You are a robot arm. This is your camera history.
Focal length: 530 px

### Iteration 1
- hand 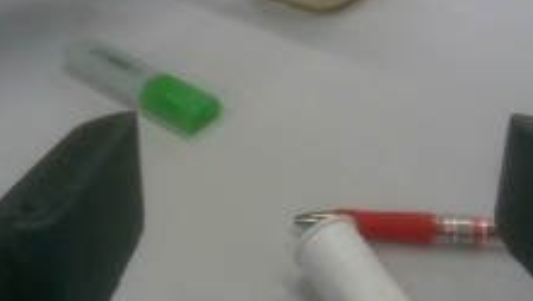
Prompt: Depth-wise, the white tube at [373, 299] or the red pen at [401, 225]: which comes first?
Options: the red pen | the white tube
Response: the white tube

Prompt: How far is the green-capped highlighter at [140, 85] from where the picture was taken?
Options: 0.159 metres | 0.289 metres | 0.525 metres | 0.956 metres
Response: 0.289 metres


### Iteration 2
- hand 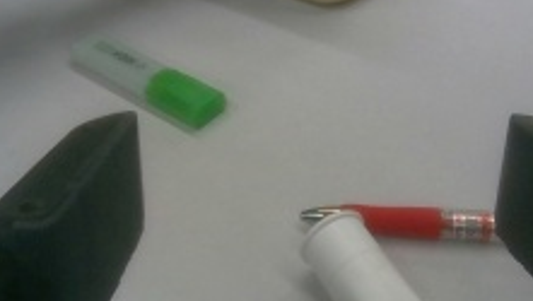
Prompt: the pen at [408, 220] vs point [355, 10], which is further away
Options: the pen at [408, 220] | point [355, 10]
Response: point [355, 10]

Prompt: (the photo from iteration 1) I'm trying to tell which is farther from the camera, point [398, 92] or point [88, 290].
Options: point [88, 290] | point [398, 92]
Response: point [398, 92]

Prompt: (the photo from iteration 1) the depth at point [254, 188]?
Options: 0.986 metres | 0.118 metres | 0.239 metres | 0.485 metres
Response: 0.239 metres

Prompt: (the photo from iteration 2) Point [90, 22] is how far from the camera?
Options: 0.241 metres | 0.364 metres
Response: 0.364 metres

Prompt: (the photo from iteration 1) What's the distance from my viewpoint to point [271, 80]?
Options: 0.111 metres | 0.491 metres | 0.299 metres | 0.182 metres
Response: 0.299 metres

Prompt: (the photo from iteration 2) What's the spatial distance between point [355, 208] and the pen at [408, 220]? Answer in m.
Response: 0.021 metres

